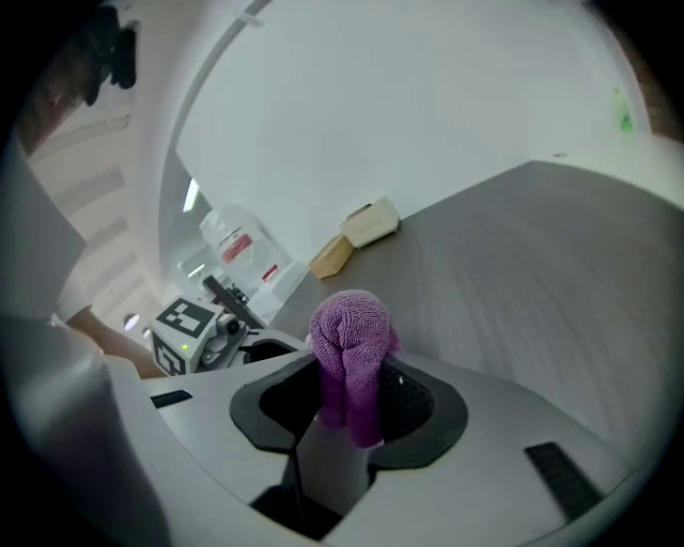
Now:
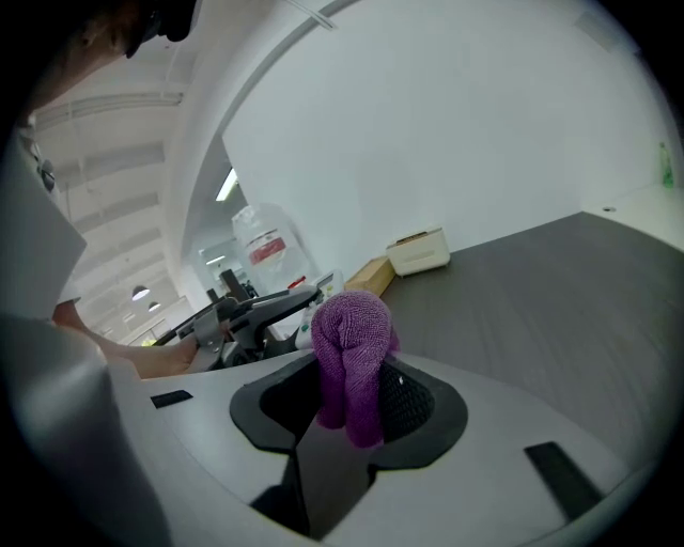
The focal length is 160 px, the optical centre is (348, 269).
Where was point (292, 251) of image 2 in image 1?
[259, 244]
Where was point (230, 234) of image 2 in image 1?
[202, 242]
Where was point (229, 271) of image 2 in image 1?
[210, 278]
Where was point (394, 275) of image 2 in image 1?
[353, 248]
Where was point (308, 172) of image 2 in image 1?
[260, 168]
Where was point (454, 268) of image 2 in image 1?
[405, 233]
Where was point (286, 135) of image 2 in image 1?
[235, 136]
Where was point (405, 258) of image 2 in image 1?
[358, 230]
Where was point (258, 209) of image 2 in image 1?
[221, 212]
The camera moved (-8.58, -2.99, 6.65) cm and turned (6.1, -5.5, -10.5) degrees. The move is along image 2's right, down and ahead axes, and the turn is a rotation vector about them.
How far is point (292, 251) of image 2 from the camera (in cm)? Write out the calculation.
Match in image 1: (259, 244)
Lens distortion: too large to triangulate
Depth: about 73.9 cm
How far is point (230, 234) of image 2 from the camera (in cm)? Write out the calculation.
Match in image 1: (202, 242)
Lens distortion: too large to triangulate
Depth: about 349.9 cm
